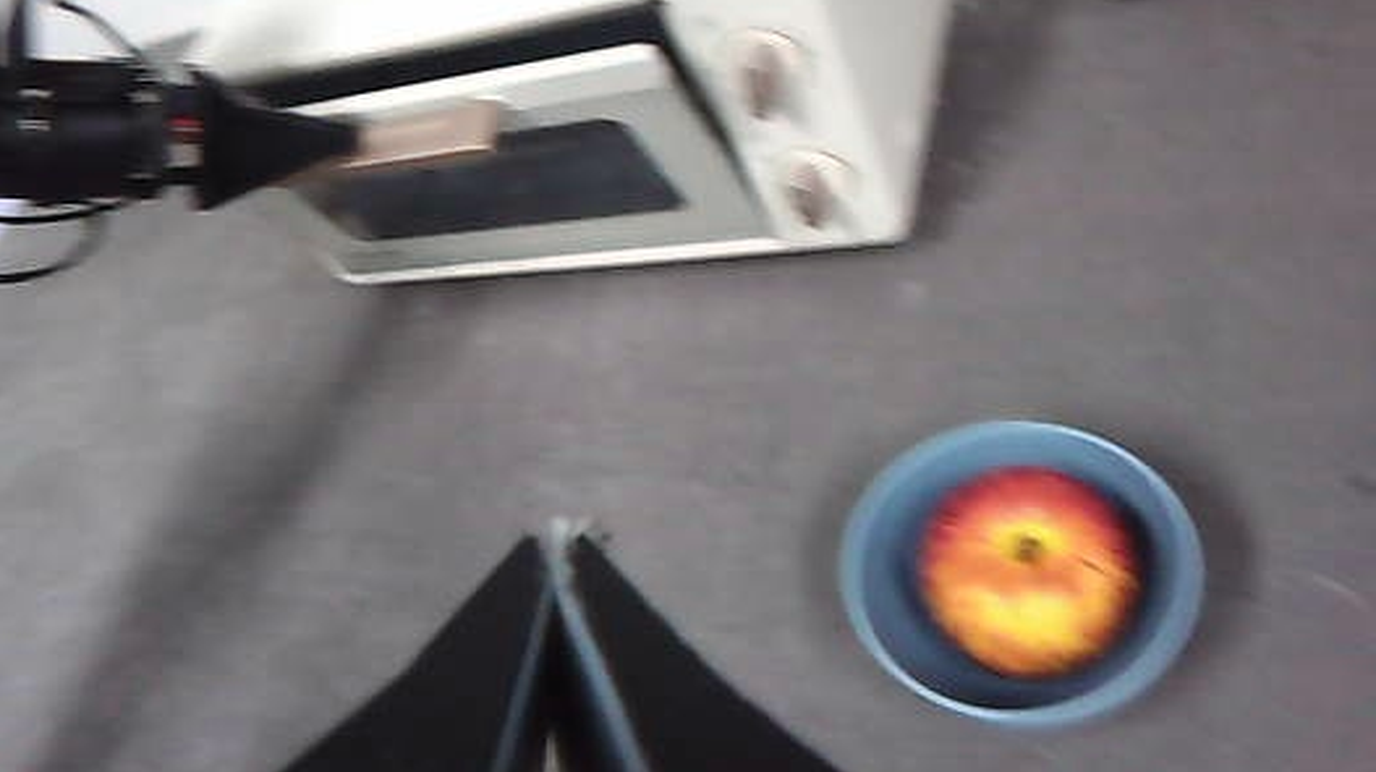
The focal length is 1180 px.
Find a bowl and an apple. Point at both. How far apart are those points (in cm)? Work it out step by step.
Bowl: pixel (877, 587), depth: about 47.0 cm
Apple: pixel (1021, 571), depth: about 43.0 cm
Gap across the image: about 4.4 cm
Depth gap = 47.0 - 43.0 = 4.0 cm
Total distance = sqrt(gap across the image^2 + depth gap^2) = sqrt(4.4^2 + 4.0^2) = 5.9 cm
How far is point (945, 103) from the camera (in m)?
0.66
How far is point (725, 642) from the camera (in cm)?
52.7
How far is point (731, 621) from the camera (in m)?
0.53
